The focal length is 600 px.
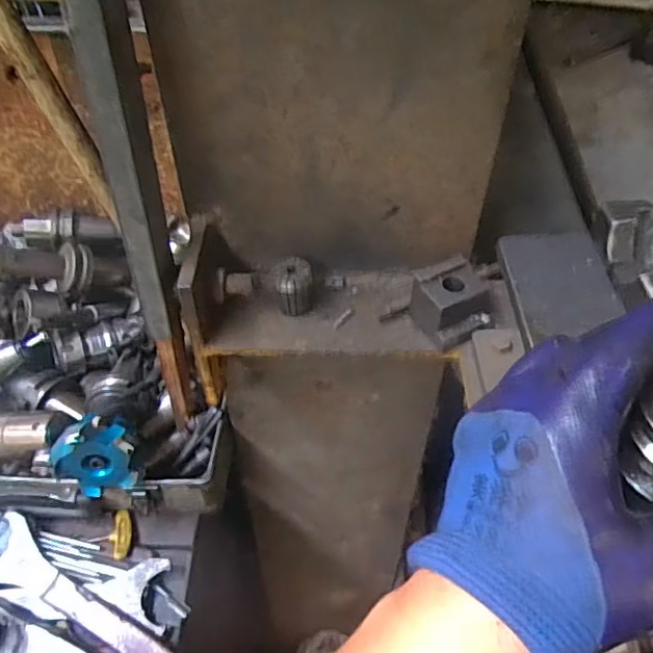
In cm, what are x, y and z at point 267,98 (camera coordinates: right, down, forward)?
(-3.7, -14.4, 37.6)

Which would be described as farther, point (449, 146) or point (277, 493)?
point (277, 493)

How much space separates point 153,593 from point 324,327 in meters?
0.342

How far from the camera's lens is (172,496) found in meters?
0.605

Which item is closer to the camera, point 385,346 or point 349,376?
point 385,346

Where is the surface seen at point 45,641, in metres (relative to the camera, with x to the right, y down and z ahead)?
(-0.248, 0.277, 0.526)

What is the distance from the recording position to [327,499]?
31.31 inches

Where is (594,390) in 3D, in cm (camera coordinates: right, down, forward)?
(10.1, 2.4, 22.5)

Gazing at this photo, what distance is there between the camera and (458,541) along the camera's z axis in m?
0.232

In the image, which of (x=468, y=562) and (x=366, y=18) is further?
(x=366, y=18)

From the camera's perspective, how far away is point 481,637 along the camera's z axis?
0.701 feet

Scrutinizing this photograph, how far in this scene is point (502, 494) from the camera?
8.86 inches

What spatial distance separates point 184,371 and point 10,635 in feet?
0.986

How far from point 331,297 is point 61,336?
364 millimetres

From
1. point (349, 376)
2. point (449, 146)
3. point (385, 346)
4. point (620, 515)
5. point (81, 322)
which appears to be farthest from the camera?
point (81, 322)

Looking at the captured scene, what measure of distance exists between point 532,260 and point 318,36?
0.182m

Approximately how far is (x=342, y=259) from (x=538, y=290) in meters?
0.178

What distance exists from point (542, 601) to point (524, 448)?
5.3 cm

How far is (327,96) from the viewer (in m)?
0.377

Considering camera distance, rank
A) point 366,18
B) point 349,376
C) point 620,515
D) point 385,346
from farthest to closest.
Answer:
point 349,376 → point 385,346 → point 366,18 → point 620,515

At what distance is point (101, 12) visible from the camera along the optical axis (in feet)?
0.965

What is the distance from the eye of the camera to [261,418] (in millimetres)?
640

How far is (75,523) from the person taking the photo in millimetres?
643
